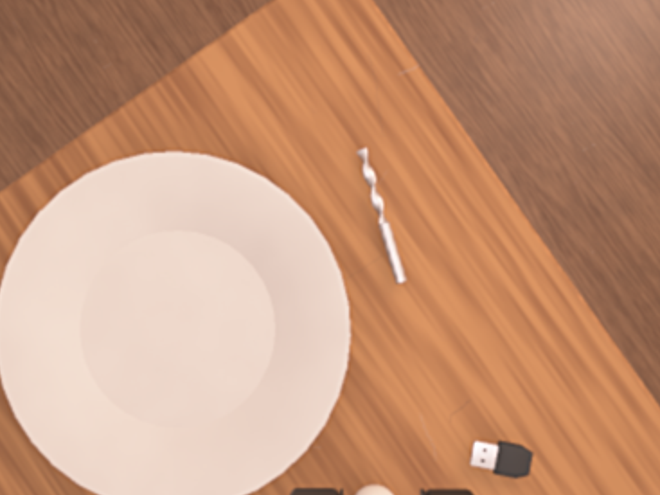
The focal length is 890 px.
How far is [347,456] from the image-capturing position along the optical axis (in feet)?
1.506

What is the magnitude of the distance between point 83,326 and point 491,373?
212 millimetres

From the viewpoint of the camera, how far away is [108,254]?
1.518 ft

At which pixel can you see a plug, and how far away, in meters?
(502,458), 0.447 meters

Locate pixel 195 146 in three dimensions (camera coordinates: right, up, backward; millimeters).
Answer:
(-70, 52, -467)

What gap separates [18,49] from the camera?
51.33 inches

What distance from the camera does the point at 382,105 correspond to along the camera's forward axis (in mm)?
462

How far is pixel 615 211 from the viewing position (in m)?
1.257

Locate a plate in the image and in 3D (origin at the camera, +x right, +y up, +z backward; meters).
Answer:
(171, 332), at (-0.081, -0.044, -0.461)

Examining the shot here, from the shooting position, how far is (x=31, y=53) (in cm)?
130.3

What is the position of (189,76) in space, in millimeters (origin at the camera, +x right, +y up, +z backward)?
(-73, 89, -468)

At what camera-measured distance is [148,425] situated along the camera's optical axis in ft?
1.508

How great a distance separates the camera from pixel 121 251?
0.463m
